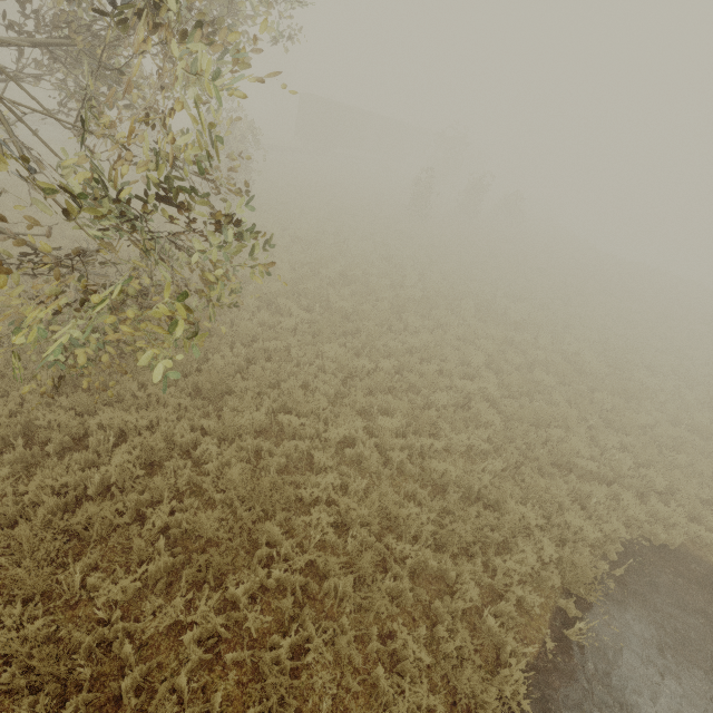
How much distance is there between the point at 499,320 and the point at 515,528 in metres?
10.1

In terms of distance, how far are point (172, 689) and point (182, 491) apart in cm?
253

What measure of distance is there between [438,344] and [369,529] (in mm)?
6983

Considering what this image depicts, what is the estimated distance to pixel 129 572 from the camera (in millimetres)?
4832

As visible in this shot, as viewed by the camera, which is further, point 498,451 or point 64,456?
point 498,451

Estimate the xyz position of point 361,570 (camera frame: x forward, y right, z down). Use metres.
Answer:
(5.17, 0.07, 3.11)

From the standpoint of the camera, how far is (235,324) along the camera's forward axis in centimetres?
985

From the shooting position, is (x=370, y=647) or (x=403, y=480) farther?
(x=403, y=480)

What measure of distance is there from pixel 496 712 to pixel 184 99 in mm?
7091

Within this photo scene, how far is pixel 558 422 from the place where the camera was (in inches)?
360

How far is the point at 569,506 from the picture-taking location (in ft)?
24.3

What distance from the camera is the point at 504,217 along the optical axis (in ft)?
113

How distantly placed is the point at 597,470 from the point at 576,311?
11.4 m

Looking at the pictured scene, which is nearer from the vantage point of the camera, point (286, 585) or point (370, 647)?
point (370, 647)

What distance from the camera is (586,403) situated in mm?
10086

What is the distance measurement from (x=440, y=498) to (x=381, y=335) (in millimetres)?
5579

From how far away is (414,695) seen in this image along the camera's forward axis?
420 centimetres

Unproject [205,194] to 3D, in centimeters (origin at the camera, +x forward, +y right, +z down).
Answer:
(337, -143, -153)

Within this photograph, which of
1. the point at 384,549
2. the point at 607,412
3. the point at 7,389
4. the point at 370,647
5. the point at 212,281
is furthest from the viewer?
the point at 607,412

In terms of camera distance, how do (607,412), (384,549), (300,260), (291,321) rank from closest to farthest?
(384,549)
(291,321)
(607,412)
(300,260)

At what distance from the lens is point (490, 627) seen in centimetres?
522
